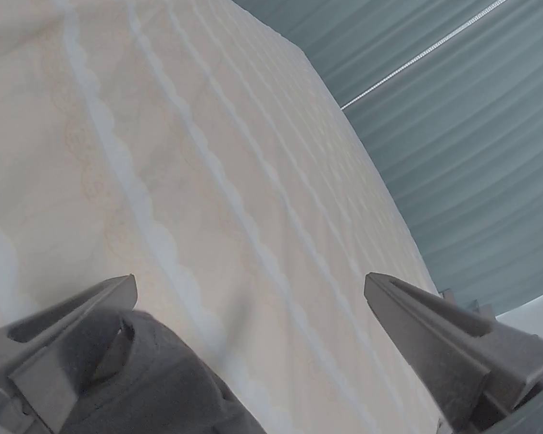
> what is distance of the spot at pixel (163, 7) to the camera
Roughly 21.3 cm from the viewpoint.
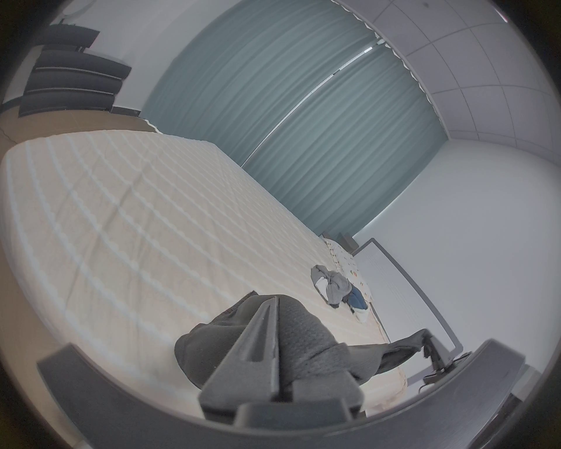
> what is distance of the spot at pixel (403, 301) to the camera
Roughly 93.7 cm from the viewpoint.
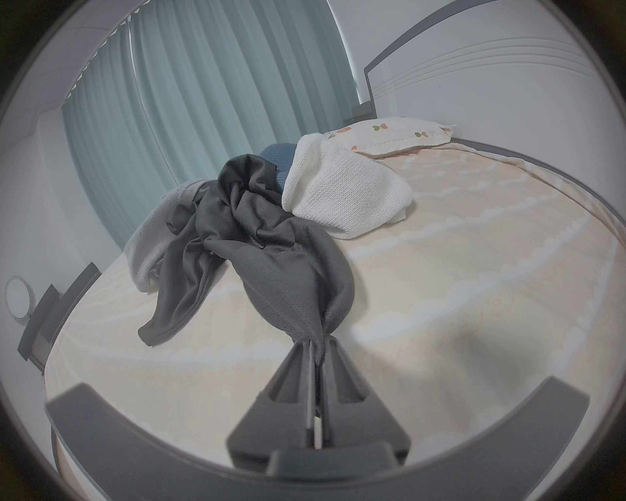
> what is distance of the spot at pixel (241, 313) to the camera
Roughly 13.8 cm from the viewpoint.
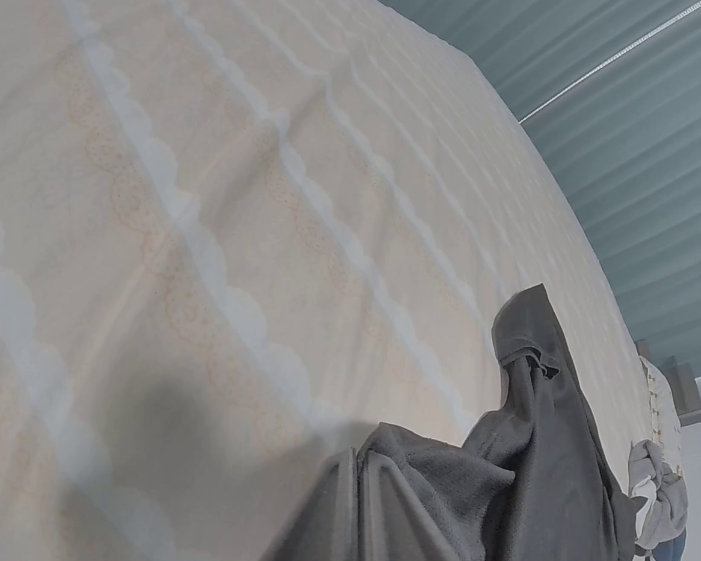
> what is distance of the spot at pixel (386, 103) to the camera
Roughly 28.6 cm from the viewpoint.
